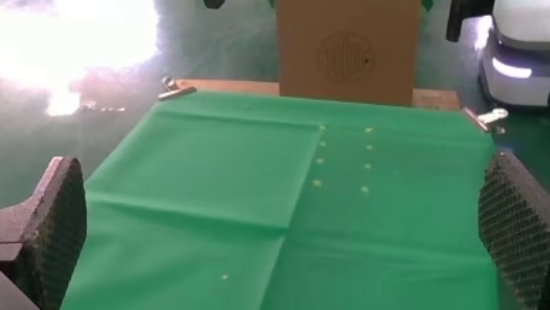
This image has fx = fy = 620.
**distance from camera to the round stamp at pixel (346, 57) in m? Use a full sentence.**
Looking through the camera, the round stamp at pixel (346, 57) is about 1.46 meters away.

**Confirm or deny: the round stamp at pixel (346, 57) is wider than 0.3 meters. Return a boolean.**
False

